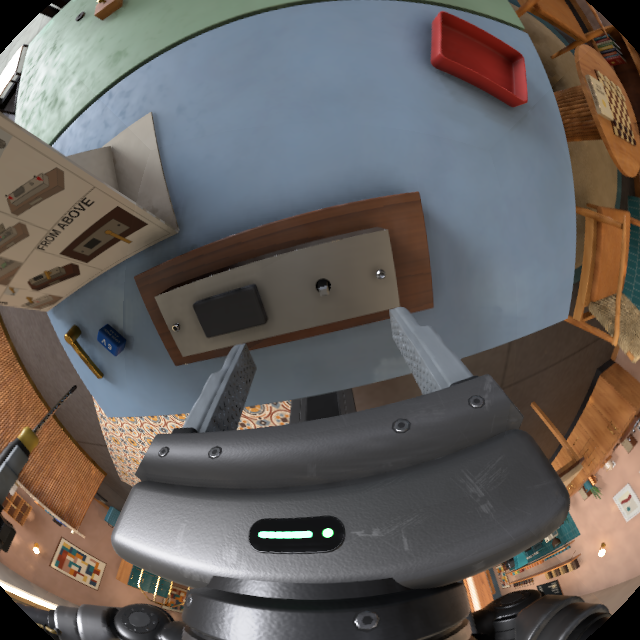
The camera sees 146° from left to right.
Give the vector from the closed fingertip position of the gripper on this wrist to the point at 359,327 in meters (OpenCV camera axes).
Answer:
(0.055, -0.002, 0.191)

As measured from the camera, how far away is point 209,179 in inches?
10.06

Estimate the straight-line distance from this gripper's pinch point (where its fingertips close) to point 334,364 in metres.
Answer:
0.224

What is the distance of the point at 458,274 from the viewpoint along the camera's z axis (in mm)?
313

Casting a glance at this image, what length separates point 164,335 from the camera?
0.294 meters

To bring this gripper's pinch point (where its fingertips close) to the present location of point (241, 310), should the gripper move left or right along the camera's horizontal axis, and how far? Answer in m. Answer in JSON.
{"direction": "left", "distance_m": 0.074}

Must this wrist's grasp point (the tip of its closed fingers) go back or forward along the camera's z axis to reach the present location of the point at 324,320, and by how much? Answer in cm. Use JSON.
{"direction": "forward", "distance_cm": 9.6}

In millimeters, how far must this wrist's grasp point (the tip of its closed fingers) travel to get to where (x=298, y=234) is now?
141

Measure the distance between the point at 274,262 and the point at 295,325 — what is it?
0.066 metres

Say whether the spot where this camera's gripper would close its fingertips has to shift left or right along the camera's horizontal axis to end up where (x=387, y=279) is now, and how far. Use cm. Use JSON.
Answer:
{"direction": "right", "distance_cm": 6.5}

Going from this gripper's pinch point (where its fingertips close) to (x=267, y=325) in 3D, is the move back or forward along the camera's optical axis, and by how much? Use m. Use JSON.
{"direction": "forward", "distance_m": 0.097}

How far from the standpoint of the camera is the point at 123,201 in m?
0.179

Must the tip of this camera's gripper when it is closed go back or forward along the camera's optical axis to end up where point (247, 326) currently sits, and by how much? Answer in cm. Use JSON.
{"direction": "forward", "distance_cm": 8.4}

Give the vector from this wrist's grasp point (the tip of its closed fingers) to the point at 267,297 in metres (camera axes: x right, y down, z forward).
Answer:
(-0.050, -0.034, 0.084)

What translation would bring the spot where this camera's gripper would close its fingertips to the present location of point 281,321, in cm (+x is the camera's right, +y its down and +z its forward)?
(-3.8, -1.1, 9.5)

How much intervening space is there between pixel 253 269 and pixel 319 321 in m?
0.082

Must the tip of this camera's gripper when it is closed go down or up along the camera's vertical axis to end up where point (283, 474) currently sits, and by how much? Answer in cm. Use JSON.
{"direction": "down", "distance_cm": 2.3}

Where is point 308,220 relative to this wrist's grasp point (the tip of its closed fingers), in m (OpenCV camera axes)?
(-0.011, -0.115, 0.091)

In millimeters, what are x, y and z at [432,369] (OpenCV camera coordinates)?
(43, 19, 88)

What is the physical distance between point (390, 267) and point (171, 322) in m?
0.238
